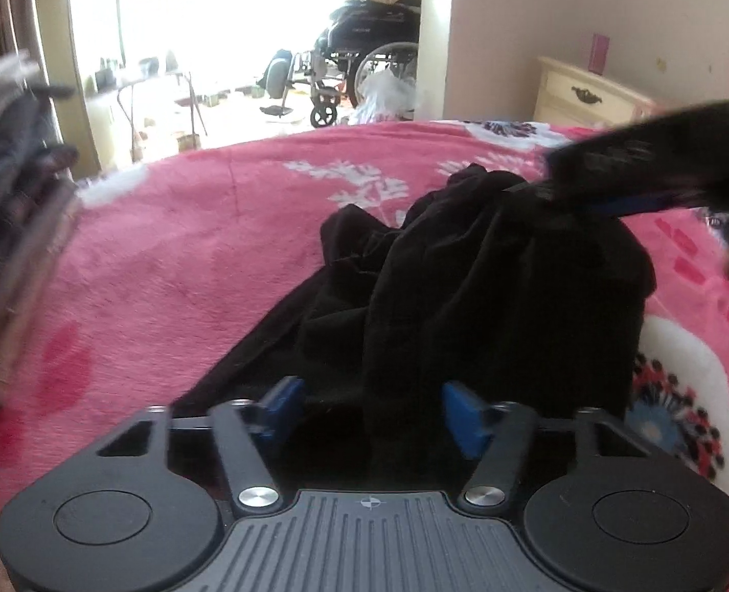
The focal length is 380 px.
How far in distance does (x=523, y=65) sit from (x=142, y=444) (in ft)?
5.40

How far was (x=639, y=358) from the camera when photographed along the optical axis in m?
0.20

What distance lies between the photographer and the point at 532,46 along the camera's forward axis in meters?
1.17

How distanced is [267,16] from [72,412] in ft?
8.35

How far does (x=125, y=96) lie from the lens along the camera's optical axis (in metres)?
1.47

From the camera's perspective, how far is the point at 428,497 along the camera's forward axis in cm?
6.0

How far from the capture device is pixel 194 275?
25.6 centimetres

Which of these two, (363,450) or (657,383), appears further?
(657,383)

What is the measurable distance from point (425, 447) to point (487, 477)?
7.1cm

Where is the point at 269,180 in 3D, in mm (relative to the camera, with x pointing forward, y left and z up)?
(355, 94, 113)

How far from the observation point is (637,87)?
3.377 ft

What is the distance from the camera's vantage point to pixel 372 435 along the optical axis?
0.462ft

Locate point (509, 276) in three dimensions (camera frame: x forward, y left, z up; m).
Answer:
(0.153, -0.061, 0.008)

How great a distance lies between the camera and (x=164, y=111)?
1.93 metres

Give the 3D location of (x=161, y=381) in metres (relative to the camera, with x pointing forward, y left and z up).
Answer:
(0.190, 0.115, -0.048)

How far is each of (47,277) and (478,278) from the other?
1.081 ft

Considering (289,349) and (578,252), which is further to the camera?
(289,349)

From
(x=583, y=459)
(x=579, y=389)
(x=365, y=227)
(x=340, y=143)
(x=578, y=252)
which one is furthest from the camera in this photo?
(x=340, y=143)

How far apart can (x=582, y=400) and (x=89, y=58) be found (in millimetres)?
1993

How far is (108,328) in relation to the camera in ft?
0.71

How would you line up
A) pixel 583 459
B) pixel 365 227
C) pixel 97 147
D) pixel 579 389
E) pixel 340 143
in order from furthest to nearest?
pixel 97 147 > pixel 340 143 > pixel 365 227 > pixel 579 389 > pixel 583 459

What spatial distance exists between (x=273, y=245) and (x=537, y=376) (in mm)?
210

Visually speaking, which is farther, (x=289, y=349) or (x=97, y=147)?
(x=97, y=147)
